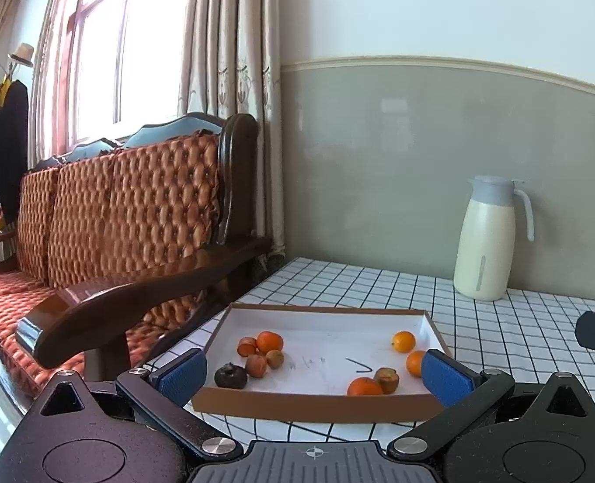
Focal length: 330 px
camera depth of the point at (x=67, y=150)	158 centimetres
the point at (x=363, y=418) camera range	33 centimetres
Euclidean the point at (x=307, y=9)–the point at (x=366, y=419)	103 centimetres
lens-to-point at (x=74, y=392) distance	7 centimetres
